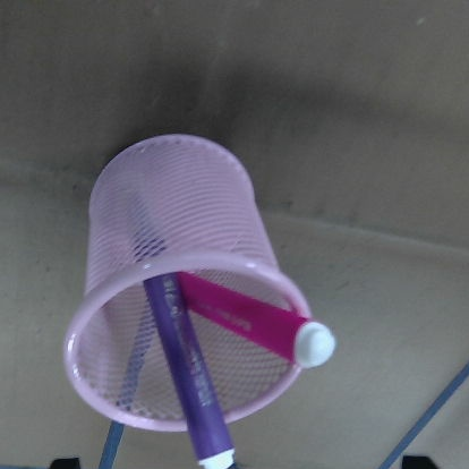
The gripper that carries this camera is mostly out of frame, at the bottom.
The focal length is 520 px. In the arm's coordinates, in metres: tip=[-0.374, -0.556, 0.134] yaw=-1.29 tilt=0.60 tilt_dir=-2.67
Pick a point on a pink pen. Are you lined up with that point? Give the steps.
Pink pen: pixel (298, 339)
Going straight down, the gripper lands at: (213, 325)
Offset right in the image ≈ 0.021 m
Offset up in the image ≈ 0.027 m (measured in the arm's xy plane; from this camera angle, the point appears below the landing spot)
Image right, in the arm's axes = (cos(yaw), sin(yaw)) = (cos(-1.29), sin(-1.29)) = (0.277, -0.961)
Image up, in the arm's axes = (-sin(yaw), cos(yaw)) = (0.961, 0.277)
Move = offset right * image right + offset up * image up = 0.021 * (0.277, -0.961) + 0.027 * (0.961, 0.277) = (0.032, -0.013) m
New position = tip + move = (-0.374, -0.556) + (0.032, -0.013) = (-0.342, -0.569) m
Length of the move = sqrt(0.032^2 + (-0.013)^2) = 0.035 m
Lined up (within 0.02 m)? 0.035 >= 0.02, so no
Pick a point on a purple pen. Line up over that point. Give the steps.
Purple pen: pixel (213, 446)
Going straight down, the gripper lands at: (213, 325)
Offset right in the image ≈ -0.006 m
Offset up in the image ≈ -0.023 m
Image right, in the arm's axes = (cos(yaw), sin(yaw)) = (cos(-1.29), sin(-1.29)) = (0.277, -0.961)
Image up, in the arm's axes = (-sin(yaw), cos(yaw)) = (0.961, 0.277)
Move = offset right * image right + offset up * image up = -0.006 * (0.277, -0.961) + (-0.023) * (0.961, 0.277) = (-0.024, -0.001) m
New position = tip + move = (-0.374, -0.556) + (-0.024, -0.001) = (-0.398, -0.557) m
Length of the move = sqrt((-0.024)^2 + (-0.001)^2) = 0.024 m
Lined up before moving (within 0.02 m)? 0.024 >= 0.02, so no
